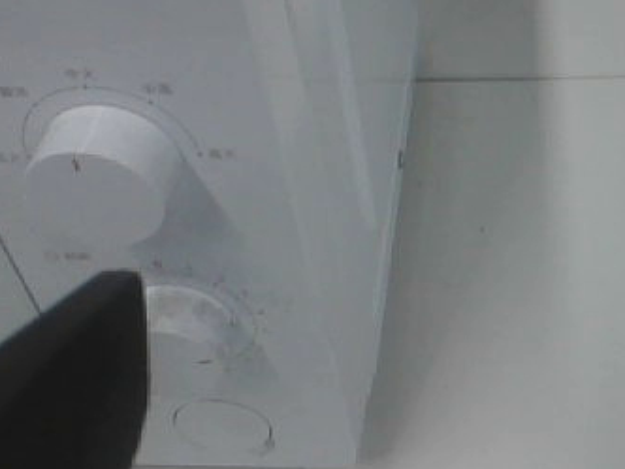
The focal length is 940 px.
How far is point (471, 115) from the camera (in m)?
0.52
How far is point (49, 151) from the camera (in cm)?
23.5
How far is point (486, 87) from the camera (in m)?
0.54
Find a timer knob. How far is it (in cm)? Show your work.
Position in the image: (104, 168)
Opposite edges: (37, 152), (168, 199)
Span in the image = √((168 − 37)² + (199 − 152)²) = 139 px
Actual span ≈ 3.4 cm
Distance = focal length × actual span ÷ span in the image = 940 × 3.4 ÷ 139 = 23.0 cm
